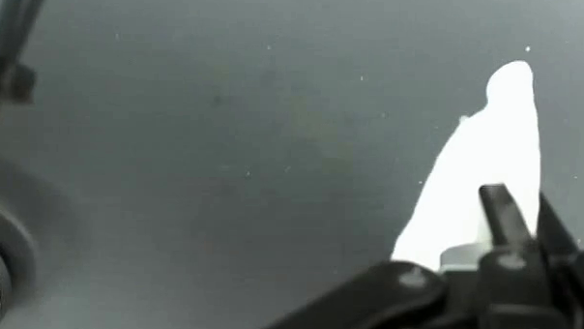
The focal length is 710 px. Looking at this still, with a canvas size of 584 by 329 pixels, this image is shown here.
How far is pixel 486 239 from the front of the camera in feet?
0.479

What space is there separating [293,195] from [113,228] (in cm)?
13.1

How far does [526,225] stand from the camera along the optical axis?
0.460ft

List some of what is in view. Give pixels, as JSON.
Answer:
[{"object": "overexposed towel", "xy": [480, 161]}]

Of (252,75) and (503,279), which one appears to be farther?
(252,75)

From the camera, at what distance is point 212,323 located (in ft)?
1.739

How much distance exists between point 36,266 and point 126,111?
0.444 feet

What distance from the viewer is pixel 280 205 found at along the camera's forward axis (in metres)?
0.500

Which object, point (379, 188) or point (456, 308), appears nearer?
point (456, 308)

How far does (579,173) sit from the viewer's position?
1.518 ft

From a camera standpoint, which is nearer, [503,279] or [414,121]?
[503,279]

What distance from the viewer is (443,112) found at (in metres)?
0.467

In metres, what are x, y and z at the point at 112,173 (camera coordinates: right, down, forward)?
(-0.122, 0.006, 0.513)

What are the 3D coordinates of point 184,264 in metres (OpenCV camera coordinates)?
(-0.075, 0.071, 0.522)

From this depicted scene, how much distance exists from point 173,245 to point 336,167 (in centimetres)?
13.0

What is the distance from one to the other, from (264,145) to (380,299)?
0.381 meters

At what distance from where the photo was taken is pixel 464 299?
0.122m

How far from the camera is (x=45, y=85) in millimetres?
506
